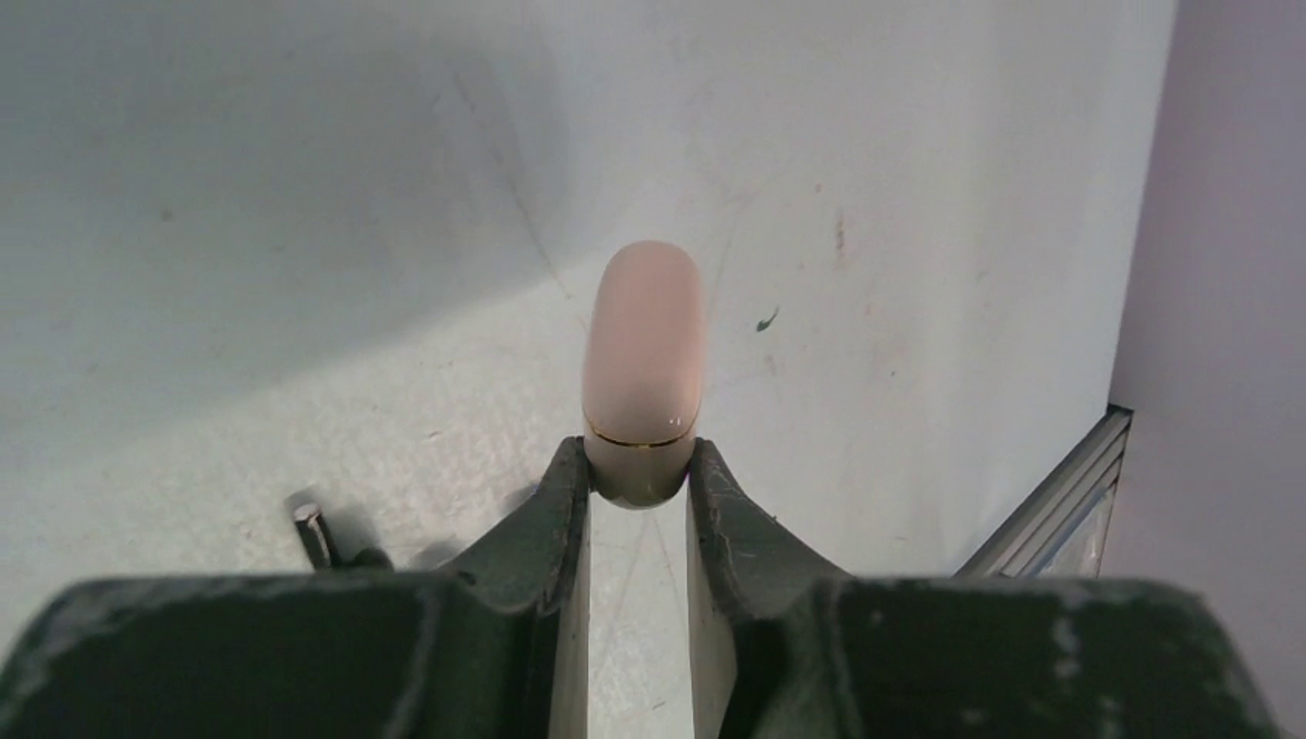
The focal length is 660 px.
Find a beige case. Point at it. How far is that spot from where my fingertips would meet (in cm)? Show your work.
Where the fingertips would meet: at (646, 450), depth ≈ 14.9 cm
Beige case: at (644, 370), depth ≈ 11.5 cm
Forward = object depth - fingertip depth = 11.5 - 14.9 = -3.4 cm
Right of the fingertips ≈ 0.0 cm
Down from the fingertips ≈ -1.8 cm
Total distance = √(forward² + right² + down²) = √((-3.4)² + 0.0² + (-1.8)²) = 3.8 cm
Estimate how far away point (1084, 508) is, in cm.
56.0
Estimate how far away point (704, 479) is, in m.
0.12
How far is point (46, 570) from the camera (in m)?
0.13
